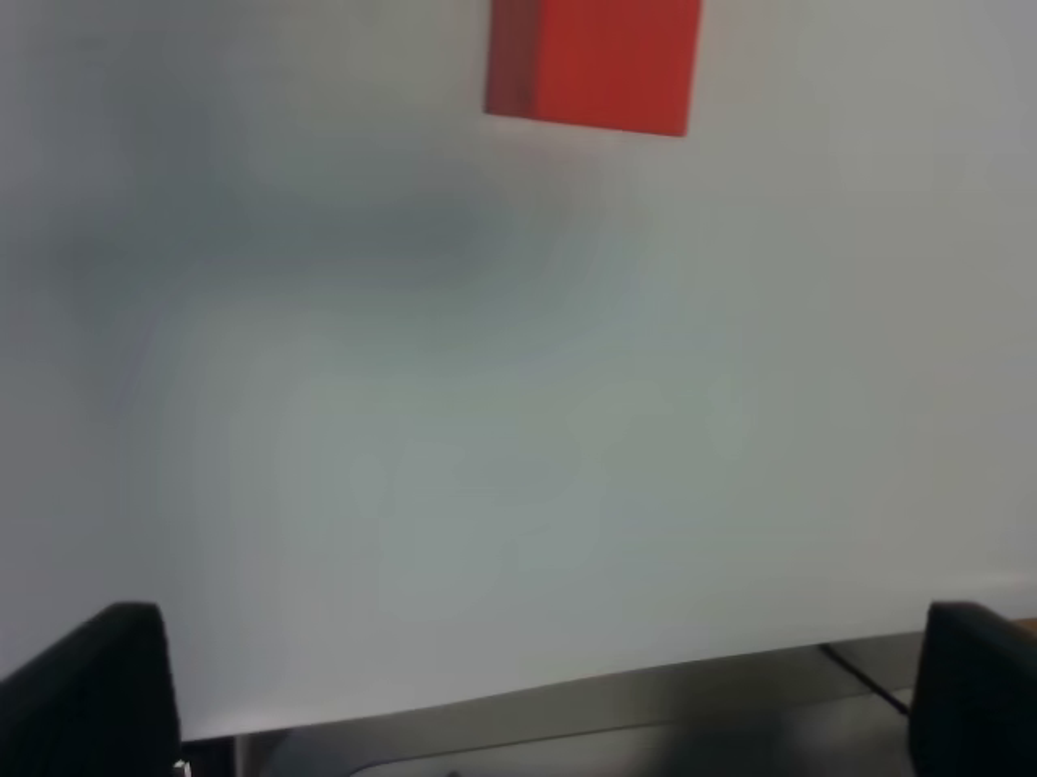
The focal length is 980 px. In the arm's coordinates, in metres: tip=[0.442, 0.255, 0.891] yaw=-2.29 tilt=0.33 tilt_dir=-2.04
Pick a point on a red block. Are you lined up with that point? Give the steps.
Red block: pixel (592, 63)
Going straight down, the gripper lands at: (363, 348)
Offset right in the picture ≈ 0.048 m
Offset up in the picture ≈ 0.068 m
Picture right, in the arm's axes = (cos(yaw), sin(yaw)) = (cos(-2.29), sin(-2.29)) = (-0.659, -0.752)
Picture up, in the arm's axes = (-sin(yaw), cos(yaw)) = (0.752, -0.659)
Move = offset right × picture right + offset up × picture up = 0.048 × (-0.659, -0.752) + 0.068 × (0.752, -0.659) = (0.020, -0.081) m
New position = tip + move = (0.442, 0.255) + (0.020, -0.081) = (0.462, 0.174) m
Distance to move = √(0.020² + (-0.081)²) = 0.083 m
Lined up (within 0.02 m)? 0.083 ≥ 0.02, so no
